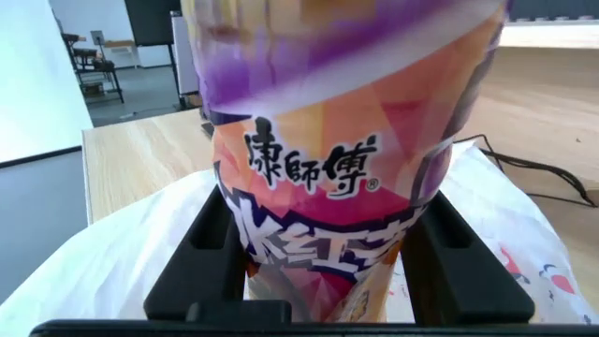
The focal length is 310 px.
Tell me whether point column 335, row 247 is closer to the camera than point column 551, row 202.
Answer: Yep.
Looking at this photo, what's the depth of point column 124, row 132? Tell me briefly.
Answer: 0.59 m from the camera.
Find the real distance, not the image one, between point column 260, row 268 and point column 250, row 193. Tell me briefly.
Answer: Just about 0.03 m.
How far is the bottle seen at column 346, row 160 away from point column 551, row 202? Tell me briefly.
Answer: Straight line: 0.34 m.
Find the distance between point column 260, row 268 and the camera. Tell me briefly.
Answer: 0.09 m or so.
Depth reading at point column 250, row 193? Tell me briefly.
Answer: Around 0.07 m.
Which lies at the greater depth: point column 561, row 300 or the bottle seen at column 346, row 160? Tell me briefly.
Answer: That would be point column 561, row 300.
